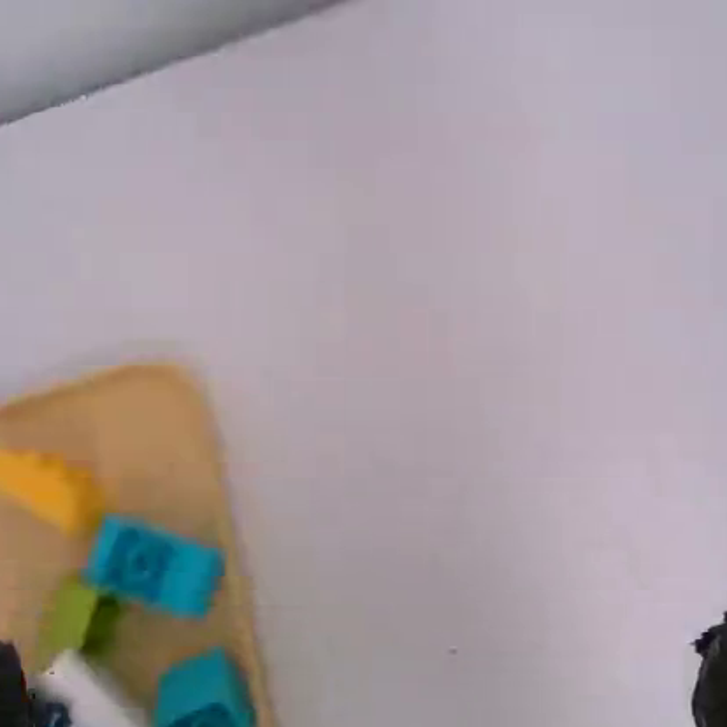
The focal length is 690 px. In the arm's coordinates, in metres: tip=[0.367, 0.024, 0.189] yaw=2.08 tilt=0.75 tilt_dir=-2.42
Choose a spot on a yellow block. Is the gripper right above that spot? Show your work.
Yellow block: at (43, 489)
Spot straight below the gripper: (459, 637)
Error right in the image ≈ -0.184 m
Error up in the image ≈ 0.065 m
Image right, in the arm's axes = (cos(yaw), sin(yaw)) = (cos(2.08), sin(2.08)) = (-0.487, 0.873)
Image up, in the arm's axes = (-sin(yaw), cos(yaw)) = (-0.873, -0.487)
Move = error right × image right + error up × image up = -0.184 × (-0.487, 0.873) + 0.065 × (-0.873, -0.487) = (0.033, -0.192) m
New position = tip + move = (0.367, 0.024) + (0.033, -0.192) = (0.400, -0.168) m
Length of the move = √(0.033² + (-0.192)²) = 0.195 m
Lined up (within 0.02 m)? 0.195 ≥ 0.02, so no
